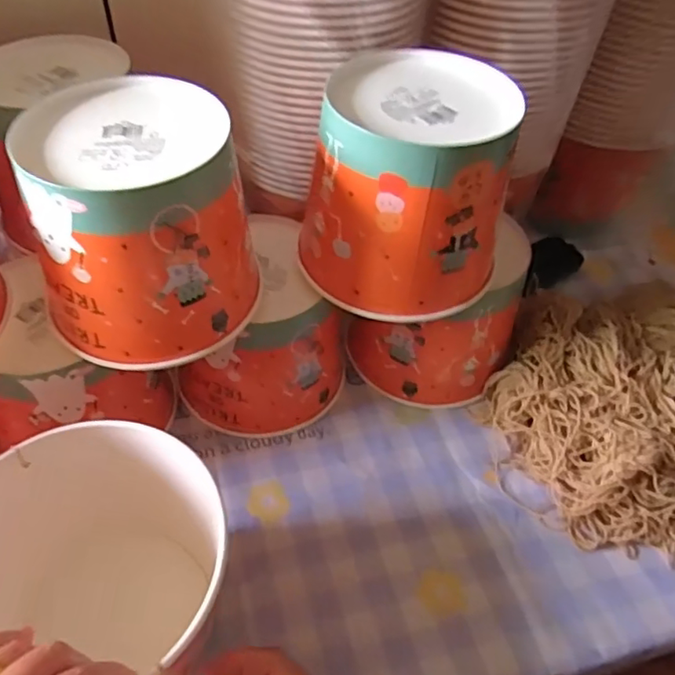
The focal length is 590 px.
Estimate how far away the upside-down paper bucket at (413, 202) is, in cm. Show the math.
Endpoints: (435, 49), (381, 320)
Actual size ≈ 20.2 cm
Size in the image = √((435 − 381)² + (320 − 49)²) = 276 px
Distance from the camera = focal length × actual size ÷ size in the image = 590 × 20.2 ÷ 276 = 43.2 cm
